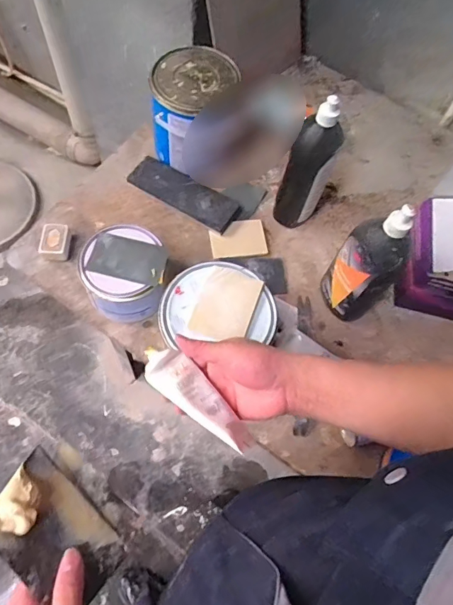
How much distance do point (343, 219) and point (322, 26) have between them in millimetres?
628

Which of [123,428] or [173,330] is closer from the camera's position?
[173,330]

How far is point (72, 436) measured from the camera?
134.7 cm

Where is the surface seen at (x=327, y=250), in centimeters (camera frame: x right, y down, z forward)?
(19.4, -10.0, 83.8)

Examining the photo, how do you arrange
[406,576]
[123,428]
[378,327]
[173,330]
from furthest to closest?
[123,428] → [378,327] → [173,330] → [406,576]

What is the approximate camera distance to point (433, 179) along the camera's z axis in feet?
3.079

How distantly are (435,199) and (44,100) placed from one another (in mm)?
2000

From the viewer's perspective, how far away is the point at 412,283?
74.6 centimetres

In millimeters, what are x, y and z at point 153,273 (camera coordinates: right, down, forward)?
(-112, -45, 664)

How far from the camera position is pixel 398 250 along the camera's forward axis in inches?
23.14

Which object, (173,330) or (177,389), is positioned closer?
(177,389)

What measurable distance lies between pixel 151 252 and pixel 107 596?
1030 millimetres

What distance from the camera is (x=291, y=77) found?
1072mm

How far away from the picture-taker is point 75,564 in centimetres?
34.2

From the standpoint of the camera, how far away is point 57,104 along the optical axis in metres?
2.110

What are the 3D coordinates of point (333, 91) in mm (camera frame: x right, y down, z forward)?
(263, -518, 1068)

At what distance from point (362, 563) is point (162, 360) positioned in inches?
10.97

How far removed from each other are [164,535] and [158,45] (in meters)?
1.331

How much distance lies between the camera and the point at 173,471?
52.68 inches

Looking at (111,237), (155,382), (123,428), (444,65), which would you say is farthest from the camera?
(123,428)

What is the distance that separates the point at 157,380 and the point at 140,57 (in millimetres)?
1019

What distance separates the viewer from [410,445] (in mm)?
408

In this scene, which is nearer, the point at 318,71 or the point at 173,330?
the point at 173,330
